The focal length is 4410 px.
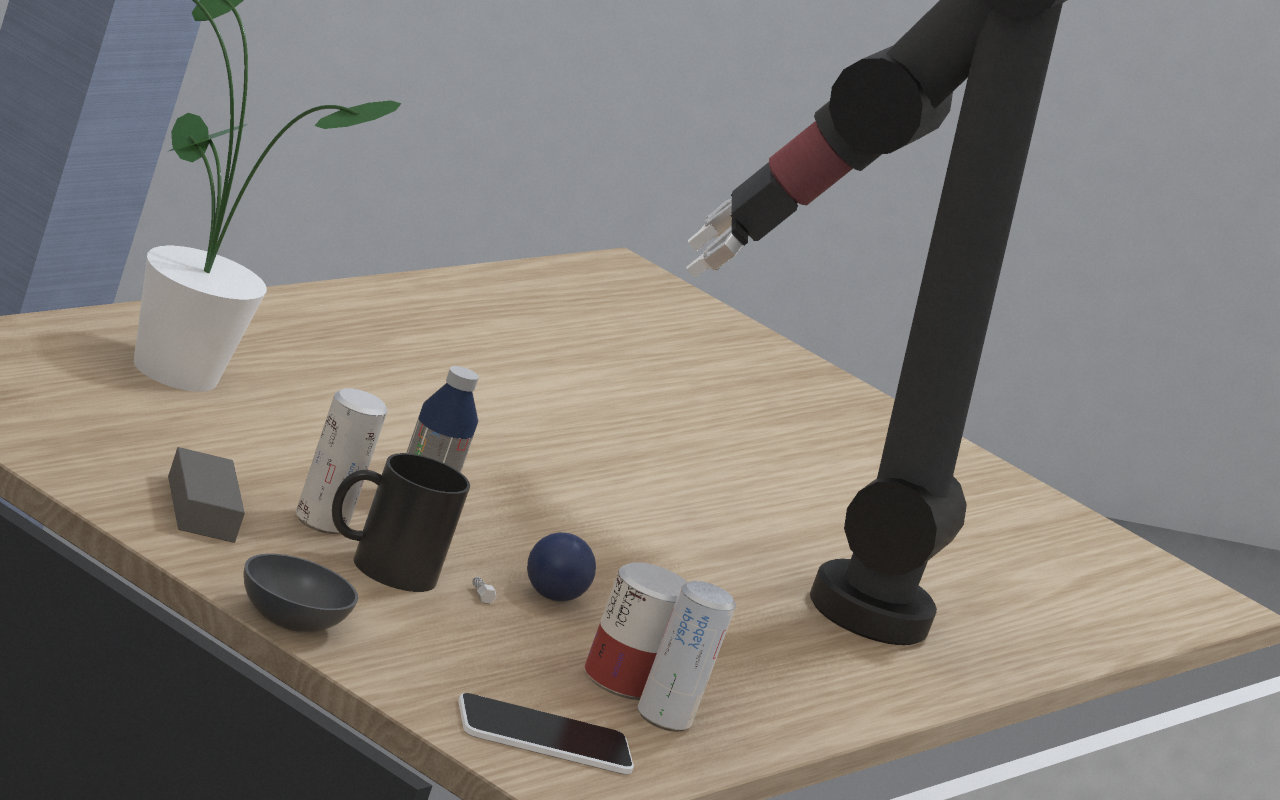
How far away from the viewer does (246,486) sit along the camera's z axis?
4.269 meters

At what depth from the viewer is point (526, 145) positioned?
22.749 ft

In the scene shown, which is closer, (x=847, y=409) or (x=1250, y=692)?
(x=1250, y=692)

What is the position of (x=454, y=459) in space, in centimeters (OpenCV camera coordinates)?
(-18.3, 5.9, 433.9)

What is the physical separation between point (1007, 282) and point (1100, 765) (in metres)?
3.356

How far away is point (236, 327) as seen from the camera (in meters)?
4.436

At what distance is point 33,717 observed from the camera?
374.9 centimetres

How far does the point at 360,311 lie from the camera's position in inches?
190.85

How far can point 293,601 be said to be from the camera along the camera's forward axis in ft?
13.238

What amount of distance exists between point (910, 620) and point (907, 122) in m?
0.504

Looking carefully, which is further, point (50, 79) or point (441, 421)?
point (50, 79)

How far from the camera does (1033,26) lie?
168.40 inches

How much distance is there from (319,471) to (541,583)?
0.239 metres

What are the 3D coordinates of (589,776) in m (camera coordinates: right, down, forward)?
(-0.045, 0.334, 3.907)

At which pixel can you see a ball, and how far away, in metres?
(561, 566), 4.219 metres

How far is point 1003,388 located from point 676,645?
3428 mm

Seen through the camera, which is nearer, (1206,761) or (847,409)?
(1206,761)

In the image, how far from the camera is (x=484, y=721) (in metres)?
3.921

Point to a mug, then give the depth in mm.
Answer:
(406,520), 4134 mm
